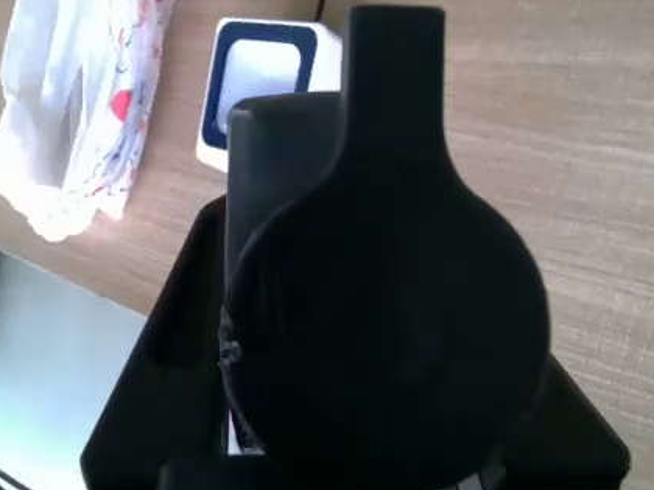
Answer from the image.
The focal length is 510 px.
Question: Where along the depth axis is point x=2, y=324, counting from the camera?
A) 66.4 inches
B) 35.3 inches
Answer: A

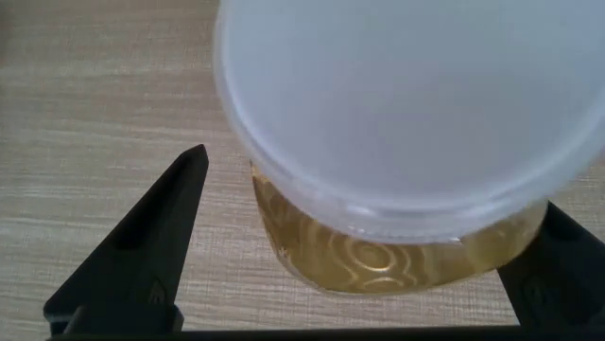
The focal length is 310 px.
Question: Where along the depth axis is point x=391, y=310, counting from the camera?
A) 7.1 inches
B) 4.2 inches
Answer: A

